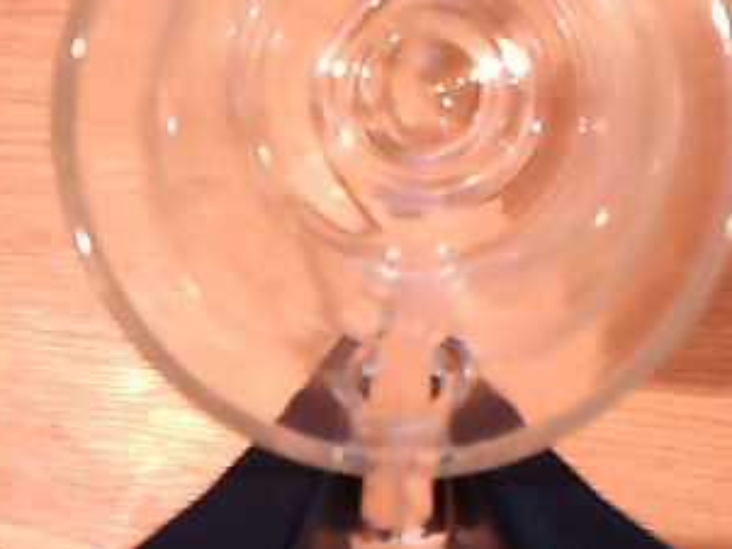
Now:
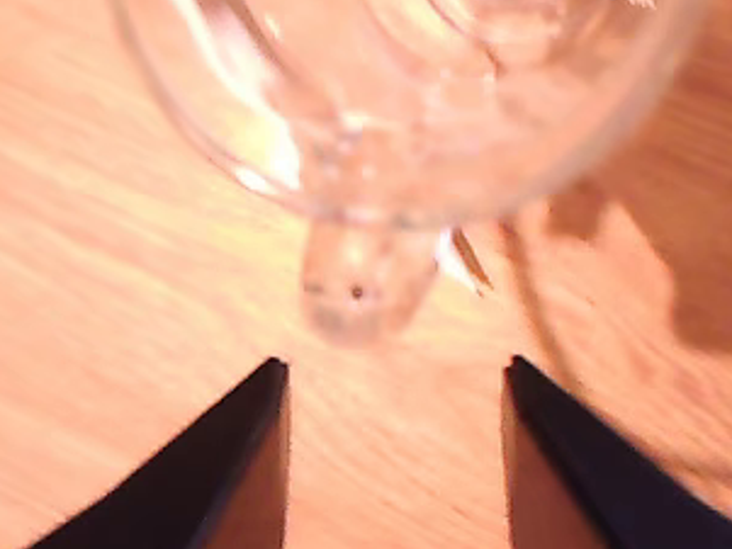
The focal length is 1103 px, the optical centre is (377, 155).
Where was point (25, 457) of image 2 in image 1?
out of view
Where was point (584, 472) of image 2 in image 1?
on the gripper
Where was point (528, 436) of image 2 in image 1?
on the gripper
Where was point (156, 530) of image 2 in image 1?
on the gripper
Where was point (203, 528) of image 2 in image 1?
on the gripper
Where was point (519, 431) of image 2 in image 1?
on the gripper
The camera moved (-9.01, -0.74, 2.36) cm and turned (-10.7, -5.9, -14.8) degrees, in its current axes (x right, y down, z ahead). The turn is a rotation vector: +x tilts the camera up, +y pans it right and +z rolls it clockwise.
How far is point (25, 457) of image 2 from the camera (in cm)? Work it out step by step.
In image 1: out of view, so can't triangulate
Depth by eye ≈ 26.5 cm
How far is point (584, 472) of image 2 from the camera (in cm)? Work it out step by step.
In image 1: it moves with the camera, so can't triangulate
Depth by eye ≈ 10.0 cm
